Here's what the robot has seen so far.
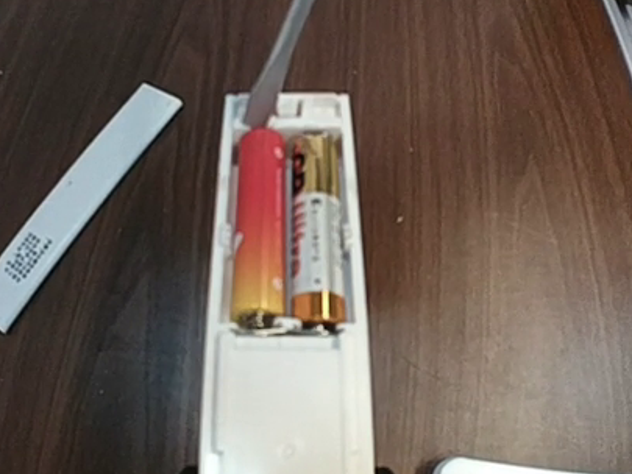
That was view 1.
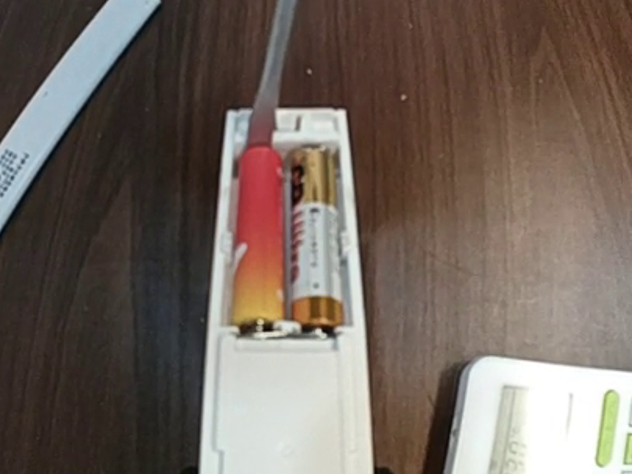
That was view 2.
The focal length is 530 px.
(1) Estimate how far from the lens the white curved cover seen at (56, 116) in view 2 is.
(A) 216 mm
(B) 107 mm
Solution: (A)
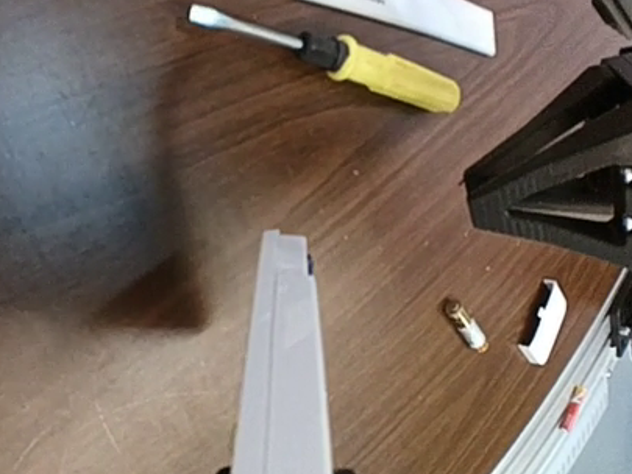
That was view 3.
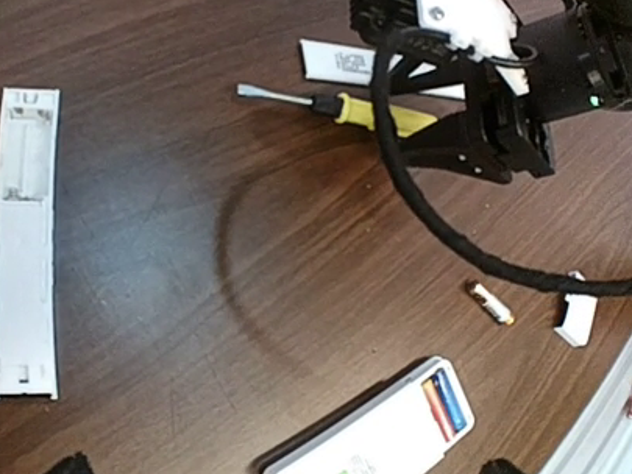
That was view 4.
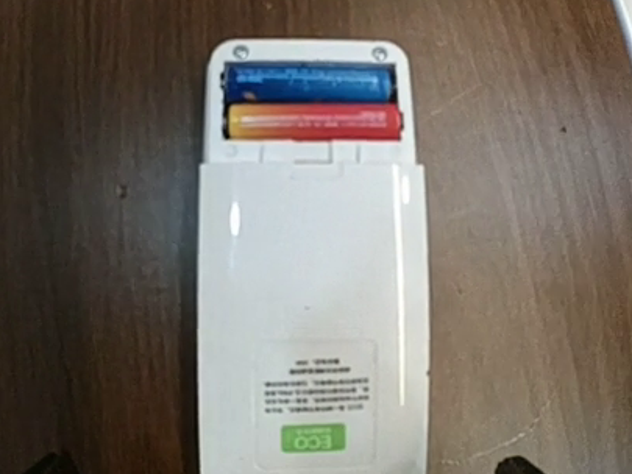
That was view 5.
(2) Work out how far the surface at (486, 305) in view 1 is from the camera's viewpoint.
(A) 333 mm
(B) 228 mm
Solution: (B)
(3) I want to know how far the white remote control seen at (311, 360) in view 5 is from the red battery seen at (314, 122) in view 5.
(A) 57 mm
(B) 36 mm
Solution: (A)
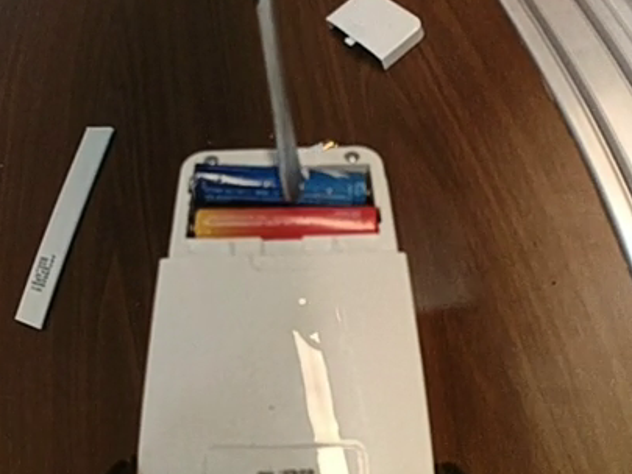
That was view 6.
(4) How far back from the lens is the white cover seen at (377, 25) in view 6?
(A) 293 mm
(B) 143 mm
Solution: (A)
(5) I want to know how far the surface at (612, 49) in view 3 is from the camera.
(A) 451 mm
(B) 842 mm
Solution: (A)
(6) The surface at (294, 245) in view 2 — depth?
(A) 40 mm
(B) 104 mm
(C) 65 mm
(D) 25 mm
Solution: (B)
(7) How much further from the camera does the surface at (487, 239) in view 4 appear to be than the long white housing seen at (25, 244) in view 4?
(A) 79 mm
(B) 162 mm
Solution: (B)
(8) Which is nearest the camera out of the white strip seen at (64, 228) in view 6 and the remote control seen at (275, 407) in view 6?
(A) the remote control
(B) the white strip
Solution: (A)
